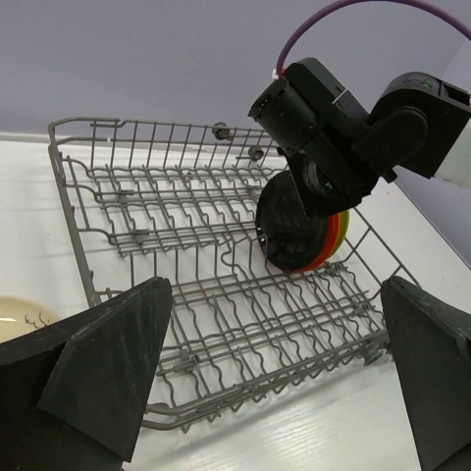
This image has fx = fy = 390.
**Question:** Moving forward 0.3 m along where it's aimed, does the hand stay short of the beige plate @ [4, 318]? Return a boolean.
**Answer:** false

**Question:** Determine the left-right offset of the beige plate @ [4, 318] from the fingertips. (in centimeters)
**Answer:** Just about 29.3 cm left.

